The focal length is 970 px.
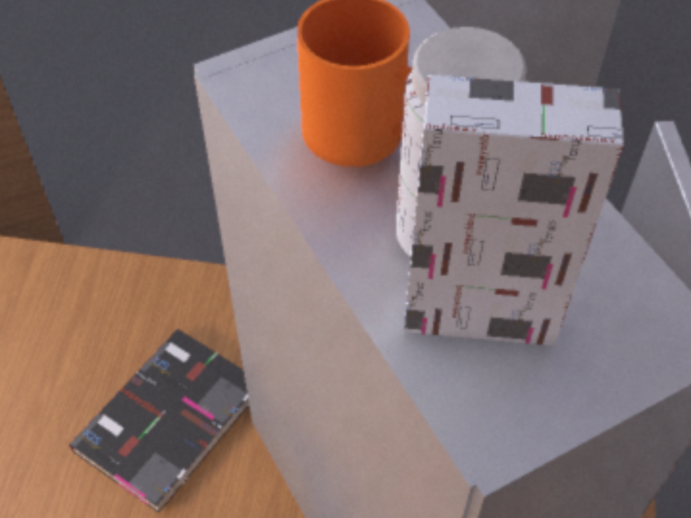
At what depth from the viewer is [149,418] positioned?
3.926 ft

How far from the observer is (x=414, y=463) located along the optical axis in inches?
24.86

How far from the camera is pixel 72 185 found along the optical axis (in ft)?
7.698

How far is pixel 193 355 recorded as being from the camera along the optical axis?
1.251 metres

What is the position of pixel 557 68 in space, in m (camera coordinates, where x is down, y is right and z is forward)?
(-0.179, 0.199, 0.926)

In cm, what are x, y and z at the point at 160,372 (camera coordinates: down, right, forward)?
(14.5, -23.6, 123.6)

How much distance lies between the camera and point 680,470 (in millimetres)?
1909

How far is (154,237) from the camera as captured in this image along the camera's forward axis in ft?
7.392

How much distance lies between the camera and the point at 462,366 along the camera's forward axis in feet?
1.956

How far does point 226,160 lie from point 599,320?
1.050ft

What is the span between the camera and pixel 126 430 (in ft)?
3.895

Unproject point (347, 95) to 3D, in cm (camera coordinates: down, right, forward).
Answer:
(-10.6, 0.1, 63.9)

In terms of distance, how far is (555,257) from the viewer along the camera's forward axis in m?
0.533
